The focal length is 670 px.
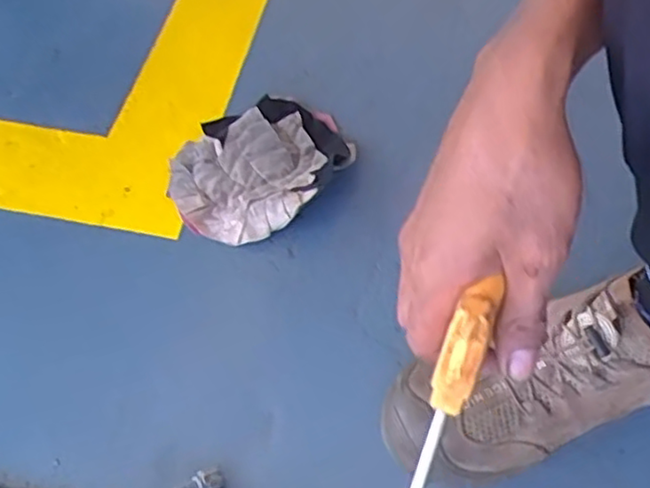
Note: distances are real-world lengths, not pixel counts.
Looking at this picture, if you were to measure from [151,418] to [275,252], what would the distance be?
6.98 inches

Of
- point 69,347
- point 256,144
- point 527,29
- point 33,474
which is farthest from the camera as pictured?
point 256,144

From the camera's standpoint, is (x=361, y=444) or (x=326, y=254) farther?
(x=326, y=254)

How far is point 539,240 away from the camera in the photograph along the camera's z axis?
0.309 m

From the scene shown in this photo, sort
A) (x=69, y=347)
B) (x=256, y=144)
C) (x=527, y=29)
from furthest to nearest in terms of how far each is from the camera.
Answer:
(x=256, y=144) > (x=69, y=347) > (x=527, y=29)

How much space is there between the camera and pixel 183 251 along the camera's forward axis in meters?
0.611

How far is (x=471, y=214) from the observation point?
31.2cm

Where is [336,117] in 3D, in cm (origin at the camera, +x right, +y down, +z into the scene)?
(1.1, -12.9, 68.5)

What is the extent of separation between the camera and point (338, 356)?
55.2 centimetres

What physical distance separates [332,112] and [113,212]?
0.239m

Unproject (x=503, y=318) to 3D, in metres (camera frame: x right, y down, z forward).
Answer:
(0.087, 0.036, 0.328)

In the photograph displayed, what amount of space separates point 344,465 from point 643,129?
32.4 centimetres

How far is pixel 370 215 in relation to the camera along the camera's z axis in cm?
63.4

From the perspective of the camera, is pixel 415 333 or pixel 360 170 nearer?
pixel 415 333

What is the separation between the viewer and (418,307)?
335mm

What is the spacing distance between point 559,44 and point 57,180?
0.494 meters

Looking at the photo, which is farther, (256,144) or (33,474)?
(256,144)

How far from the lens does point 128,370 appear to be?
561 millimetres

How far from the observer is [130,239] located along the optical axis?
61.8 centimetres

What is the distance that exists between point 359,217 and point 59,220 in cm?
28.0

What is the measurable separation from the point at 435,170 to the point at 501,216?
0.161 ft

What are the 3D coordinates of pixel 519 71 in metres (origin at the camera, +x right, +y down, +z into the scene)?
(0.090, -0.080, 0.310)

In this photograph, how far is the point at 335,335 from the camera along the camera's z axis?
561 mm
